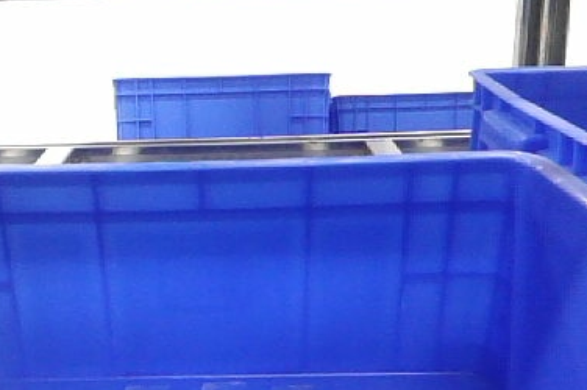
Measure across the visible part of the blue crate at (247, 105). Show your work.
Real size ≈ 42.3 cm
Edge pixels: (118, 109), (329, 103)
Size in the image = √((329 − 118)² + (109 − 103)²) = 211 px
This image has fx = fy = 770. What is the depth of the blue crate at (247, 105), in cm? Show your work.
Depth = focal length × real size ÷ size in the image = 770 × 42.3 ÷ 211 = 154.4 cm
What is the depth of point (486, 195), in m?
0.501
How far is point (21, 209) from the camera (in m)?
0.509
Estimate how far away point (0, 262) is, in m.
0.524
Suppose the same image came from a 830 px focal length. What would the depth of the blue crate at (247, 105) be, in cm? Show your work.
Depth = focal length × real size ÷ size in the image = 830 × 42.3 ÷ 211 = 166.4 cm
